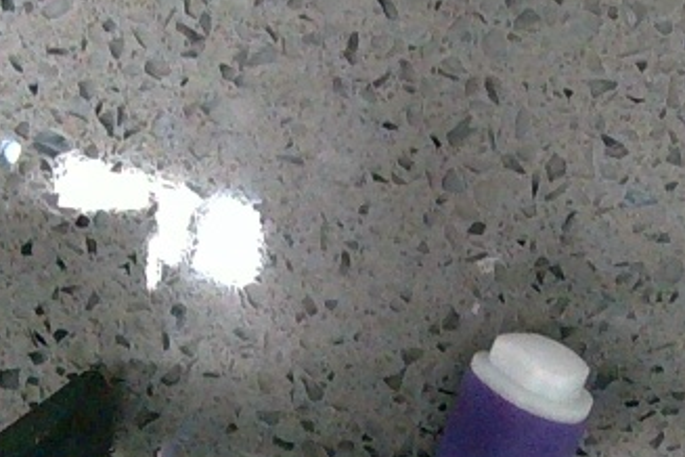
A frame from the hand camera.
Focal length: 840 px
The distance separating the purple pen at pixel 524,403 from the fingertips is 1.2 centimetres.
